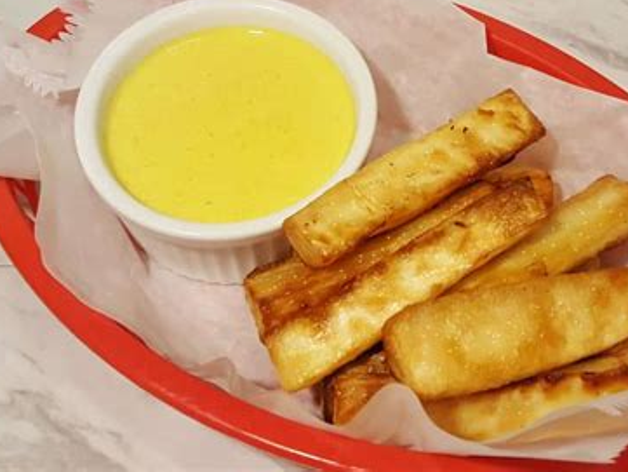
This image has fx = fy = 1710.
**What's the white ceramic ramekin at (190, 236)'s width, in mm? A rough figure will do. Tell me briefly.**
82mm wide.

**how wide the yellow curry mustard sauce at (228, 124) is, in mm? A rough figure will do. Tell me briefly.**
Around 75mm, I'd say.

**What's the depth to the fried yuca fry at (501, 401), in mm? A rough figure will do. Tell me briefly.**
Depth: 436mm.

